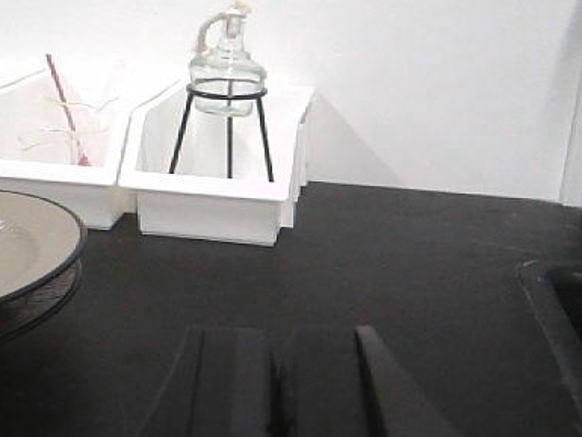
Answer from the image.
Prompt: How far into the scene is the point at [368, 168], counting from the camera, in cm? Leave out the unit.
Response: 88.2

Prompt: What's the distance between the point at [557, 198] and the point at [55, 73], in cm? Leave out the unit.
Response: 57.9

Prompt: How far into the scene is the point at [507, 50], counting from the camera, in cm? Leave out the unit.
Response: 81.8

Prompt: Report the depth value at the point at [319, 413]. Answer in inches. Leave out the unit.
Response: 3.8

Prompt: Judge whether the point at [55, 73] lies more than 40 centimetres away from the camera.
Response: yes

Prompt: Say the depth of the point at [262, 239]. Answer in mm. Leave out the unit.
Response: 691

